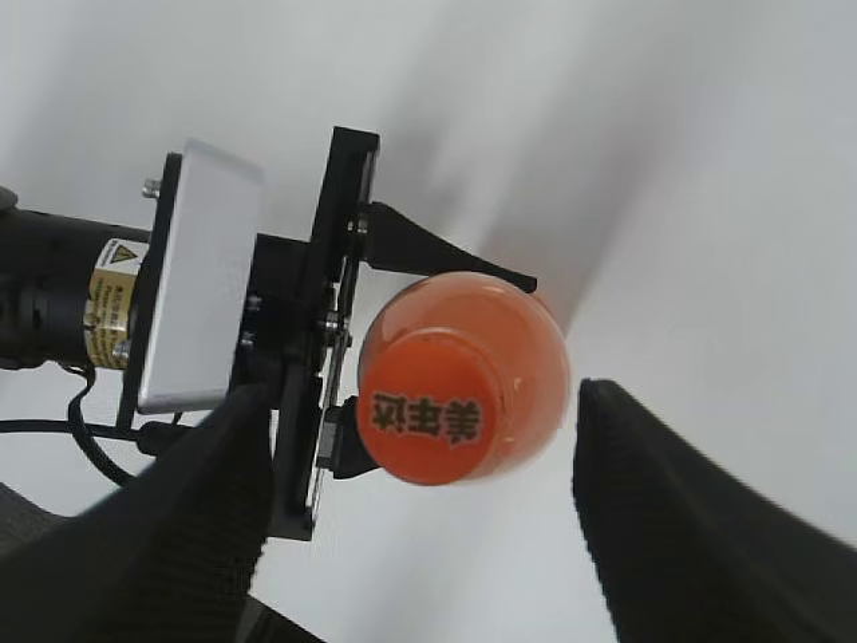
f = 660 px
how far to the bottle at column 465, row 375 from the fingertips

14 millimetres

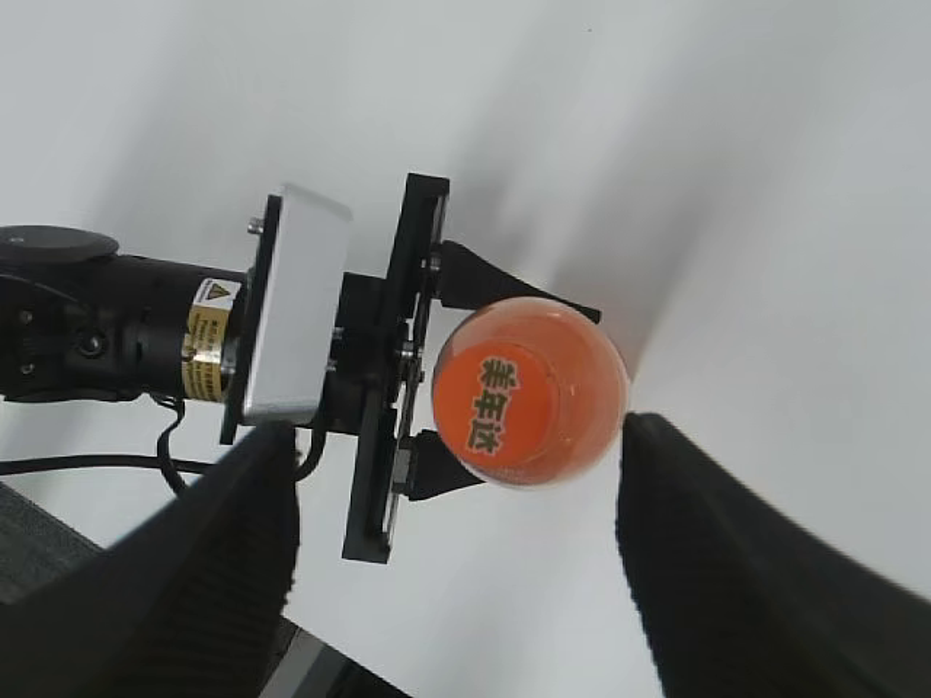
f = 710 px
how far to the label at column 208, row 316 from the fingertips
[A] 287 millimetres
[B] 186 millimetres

B

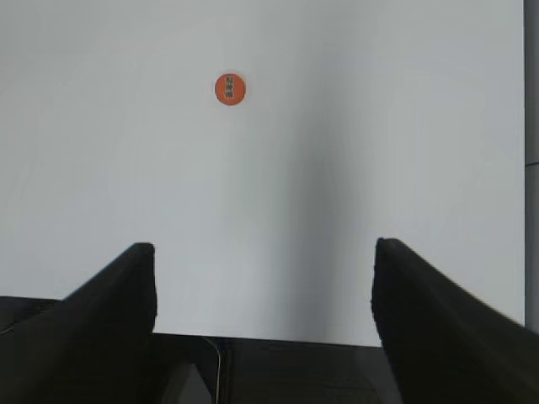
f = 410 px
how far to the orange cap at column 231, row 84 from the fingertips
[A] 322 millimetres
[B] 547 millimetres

A

